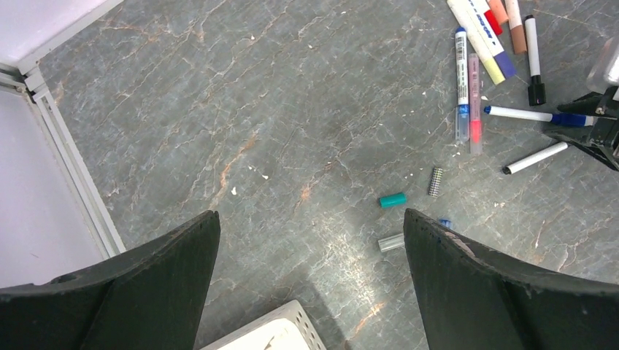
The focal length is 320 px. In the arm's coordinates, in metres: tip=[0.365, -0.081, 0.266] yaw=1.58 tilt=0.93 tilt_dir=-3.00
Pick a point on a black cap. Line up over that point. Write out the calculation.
Black cap: at (536, 87)
Where the gripper would land: (348, 197)
Offset right in the image ≈ 0.217 m
Offset up in the image ≈ 0.124 m
Image right, in the arm's axes = (cos(yaw), sin(yaw)) = (cos(1.58), sin(1.58)) = (-0.009, 1.000)
Image up, in the arm's axes = (-sin(yaw), cos(yaw)) = (-1.000, -0.009)
Move = offset right × image right + offset up × image up = 0.217 × (-0.009, 1.000) + 0.124 × (-1.000, -0.009) = (-0.126, 0.216) m
Goal = tip + move = (0.365, -0.081) + (-0.126, 0.216) = (0.239, 0.135) m
Length of the move = √((-0.126)² + 0.216²) = 0.250 m
Lined up before the move (within 0.02 m)? 0.250 ≥ 0.02, so no
